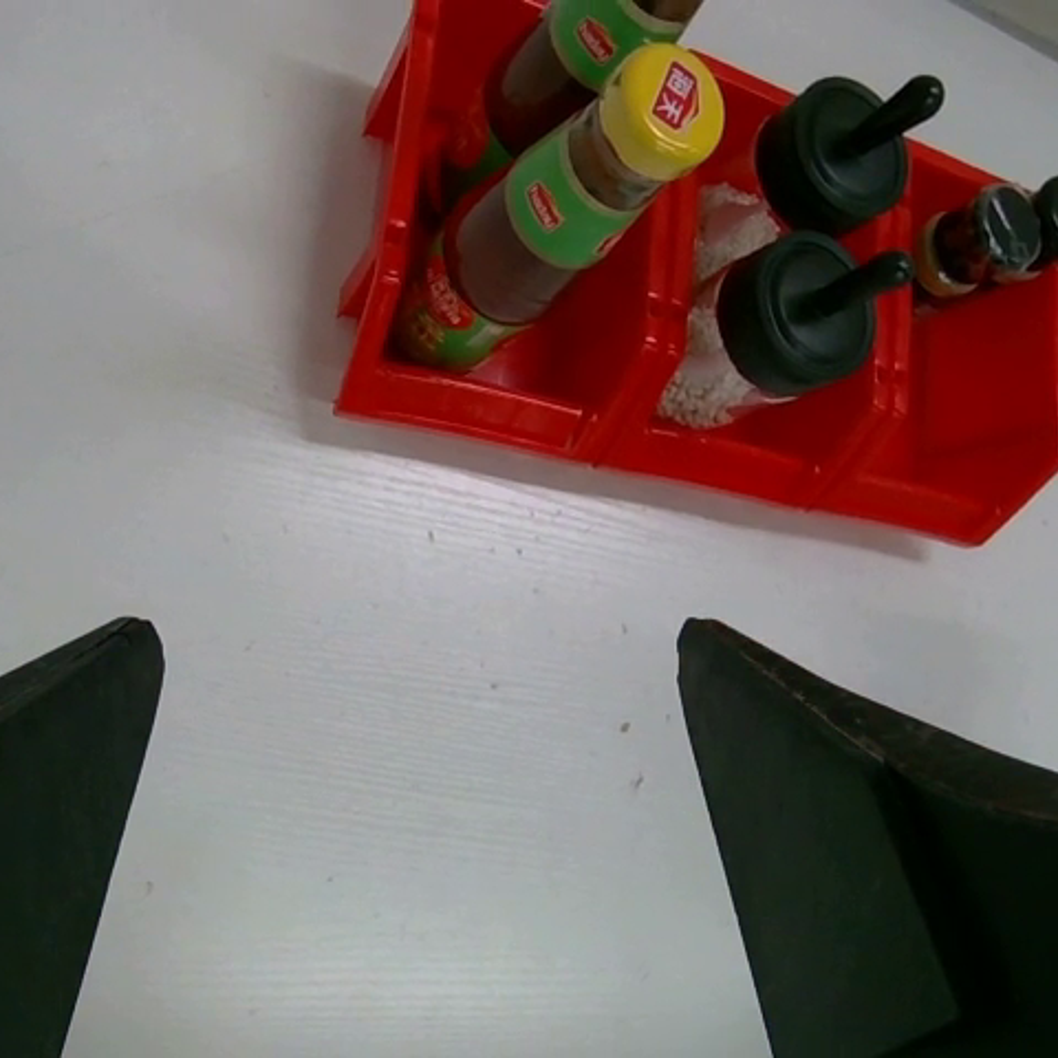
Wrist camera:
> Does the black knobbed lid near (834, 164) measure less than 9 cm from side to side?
yep
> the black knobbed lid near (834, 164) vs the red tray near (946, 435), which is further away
red tray
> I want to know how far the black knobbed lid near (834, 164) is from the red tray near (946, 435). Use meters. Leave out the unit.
0.203
